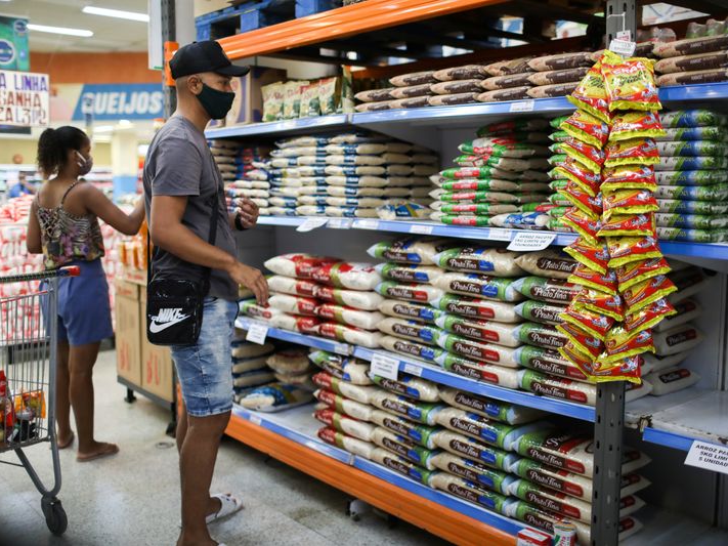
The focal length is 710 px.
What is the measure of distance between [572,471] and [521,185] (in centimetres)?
113

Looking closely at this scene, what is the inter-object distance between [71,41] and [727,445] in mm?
16367

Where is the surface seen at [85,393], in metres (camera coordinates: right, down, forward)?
(-1.63, 0.71, 4.17)

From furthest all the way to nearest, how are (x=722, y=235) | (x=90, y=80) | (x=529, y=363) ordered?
(x=90, y=80) > (x=529, y=363) > (x=722, y=235)

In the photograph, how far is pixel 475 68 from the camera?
9.34ft

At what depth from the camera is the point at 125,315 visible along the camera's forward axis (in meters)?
5.29

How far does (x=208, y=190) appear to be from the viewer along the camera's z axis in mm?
2720

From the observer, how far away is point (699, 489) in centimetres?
282

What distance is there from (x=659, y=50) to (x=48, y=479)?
370cm

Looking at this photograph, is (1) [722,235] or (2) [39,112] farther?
(2) [39,112]

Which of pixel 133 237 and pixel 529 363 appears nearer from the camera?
pixel 529 363

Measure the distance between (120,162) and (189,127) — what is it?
1980 cm

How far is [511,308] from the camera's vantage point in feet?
9.04

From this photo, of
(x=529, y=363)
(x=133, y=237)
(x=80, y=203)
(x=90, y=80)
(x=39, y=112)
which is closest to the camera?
(x=529, y=363)

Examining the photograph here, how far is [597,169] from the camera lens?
222 centimetres

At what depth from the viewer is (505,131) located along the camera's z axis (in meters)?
2.97

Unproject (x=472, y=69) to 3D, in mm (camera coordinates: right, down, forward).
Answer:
(438, -823, 2853)

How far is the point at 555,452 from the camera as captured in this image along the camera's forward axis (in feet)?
8.61

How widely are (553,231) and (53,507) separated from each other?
2.55m

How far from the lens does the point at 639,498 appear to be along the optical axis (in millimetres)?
2907

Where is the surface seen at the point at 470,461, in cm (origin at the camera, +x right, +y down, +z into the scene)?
(44, 78, 294)

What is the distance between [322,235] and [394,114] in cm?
155
